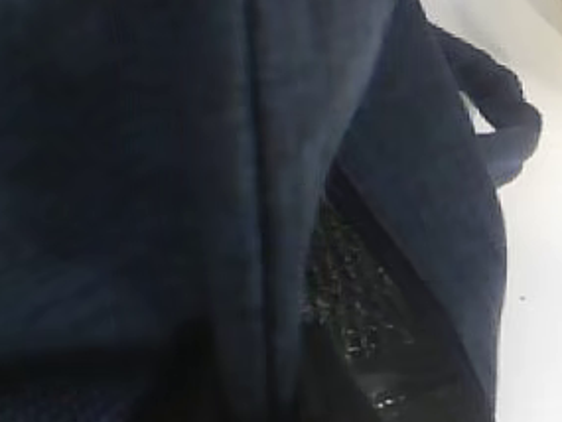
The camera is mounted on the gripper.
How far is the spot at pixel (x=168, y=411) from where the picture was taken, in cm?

10

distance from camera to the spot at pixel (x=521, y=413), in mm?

351

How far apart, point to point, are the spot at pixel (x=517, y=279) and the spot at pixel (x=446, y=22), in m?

0.09

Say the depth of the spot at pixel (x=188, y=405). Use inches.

4

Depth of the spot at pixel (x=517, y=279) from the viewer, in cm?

34

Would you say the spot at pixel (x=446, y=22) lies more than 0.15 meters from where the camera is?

yes

